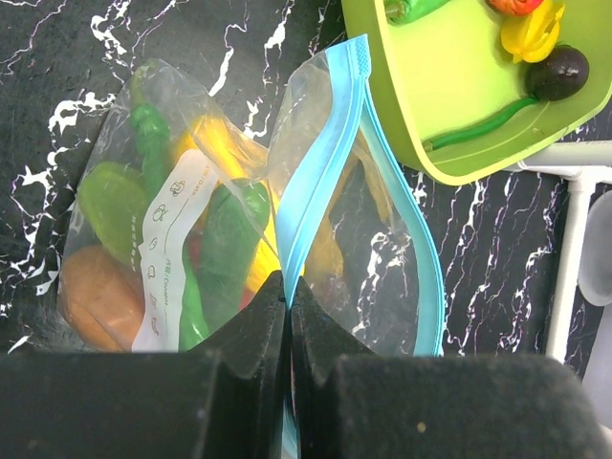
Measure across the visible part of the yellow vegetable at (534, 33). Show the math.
Physical span ≈ 6.6 cm
Opposite edges: (503, 47), (558, 24)
Apparent span = √((558 - 503)² + (47 - 24)²) = 60 px
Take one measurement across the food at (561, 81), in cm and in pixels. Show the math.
Physical span ≈ 5.5 cm
Opposite edges: (545, 59), (570, 94)
Apparent span = √((570 - 545)² + (94 - 59)²) = 43 px
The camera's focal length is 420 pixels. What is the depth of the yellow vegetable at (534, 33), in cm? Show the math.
Distance = focal length · physical span / apparent span = 420 · 6.6 / 60 = 46.2 cm
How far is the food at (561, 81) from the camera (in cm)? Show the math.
Distance = focal length · physical span / apparent span = 420 · 5.5 / 43 = 53.7 cm
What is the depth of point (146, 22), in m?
0.324
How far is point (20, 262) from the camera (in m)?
0.304
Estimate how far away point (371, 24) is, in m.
0.349
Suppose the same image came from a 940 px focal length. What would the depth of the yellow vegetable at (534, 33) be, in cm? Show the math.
Distance = focal length · physical span / apparent span = 940 · 6.6 / 60 = 103.4 cm
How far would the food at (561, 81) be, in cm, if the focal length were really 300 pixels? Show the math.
Distance = focal length · physical span / apparent span = 300 · 5.5 / 43 = 38.4 cm
